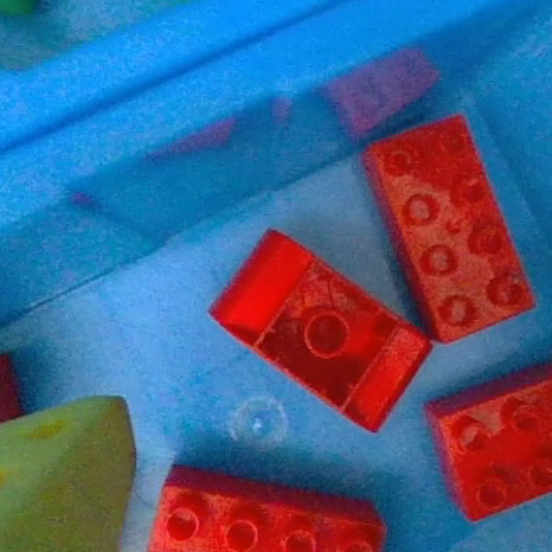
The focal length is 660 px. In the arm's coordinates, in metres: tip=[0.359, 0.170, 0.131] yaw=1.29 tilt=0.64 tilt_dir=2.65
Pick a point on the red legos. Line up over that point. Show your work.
Red legos: pixel (445, 221)
Where the gripper would land: (299, 364)
Gap right in the picture ≈ 0.044 m
Gap up in the picture ≈ 0.041 m
Picture right, in the arm's axes = (cos(yaw), sin(yaw)) = (cos(1.29), sin(1.29)) = (0.277, 0.961)
Picture up, in the arm's axes = (-sin(yaw), cos(yaw)) = (-0.961, 0.277)
Move = gap right × picture right + gap up × picture up = 0.044 × (0.277, 0.961) + 0.041 × (-0.961, 0.277) = (-0.027, 0.054) m
Goal = tip + move = (0.359, 0.170) + (-0.027, 0.054) = (0.332, 0.224) m
Distance to move = √((-0.027)² + 0.054²) = 0.060 m
Lined up before the move (within 0.02 m)? 0.060 ≥ 0.02, so no
